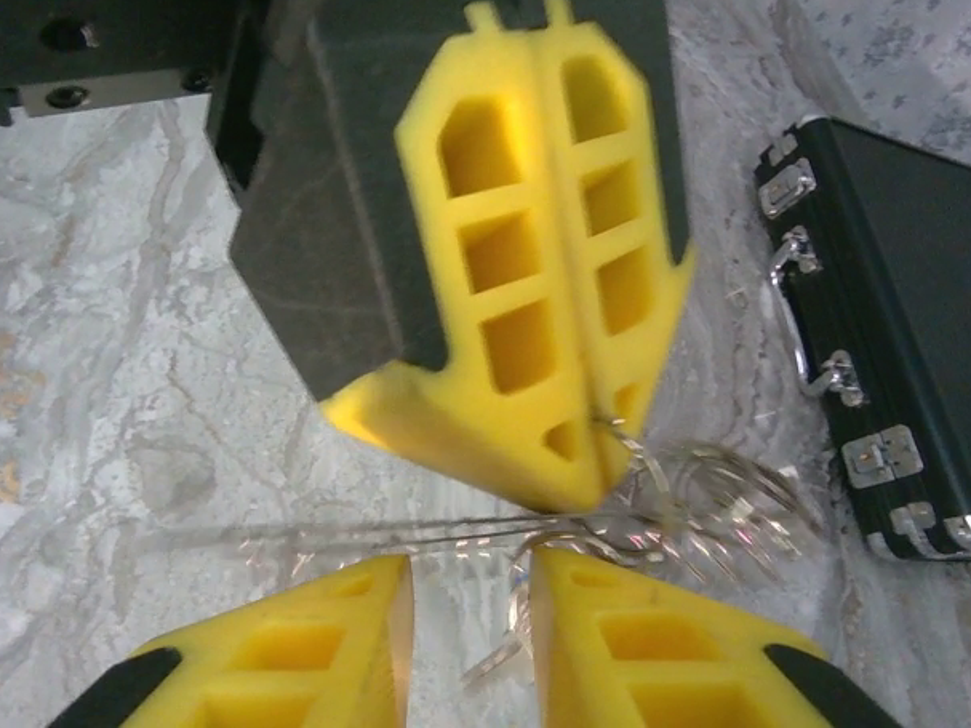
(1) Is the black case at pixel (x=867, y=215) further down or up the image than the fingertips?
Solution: Up.
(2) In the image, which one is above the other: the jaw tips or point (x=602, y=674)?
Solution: The jaw tips.
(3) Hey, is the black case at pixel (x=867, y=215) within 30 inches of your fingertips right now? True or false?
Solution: True.
